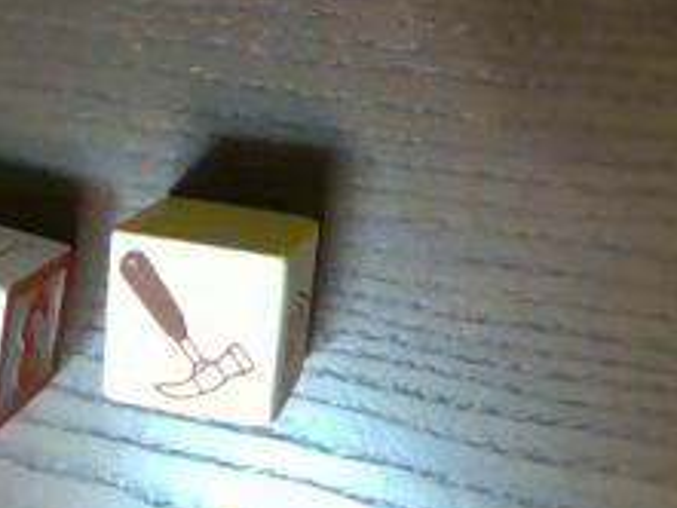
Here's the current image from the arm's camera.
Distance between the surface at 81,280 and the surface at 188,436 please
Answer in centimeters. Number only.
3.8
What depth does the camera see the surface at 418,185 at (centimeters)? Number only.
18.2
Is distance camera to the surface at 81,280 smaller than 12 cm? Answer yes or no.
no
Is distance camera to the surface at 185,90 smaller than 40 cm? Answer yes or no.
yes
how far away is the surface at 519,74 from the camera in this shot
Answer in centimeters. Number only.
17.4
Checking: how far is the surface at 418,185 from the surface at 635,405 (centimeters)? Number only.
5.8
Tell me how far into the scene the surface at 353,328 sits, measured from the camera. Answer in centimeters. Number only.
19.1
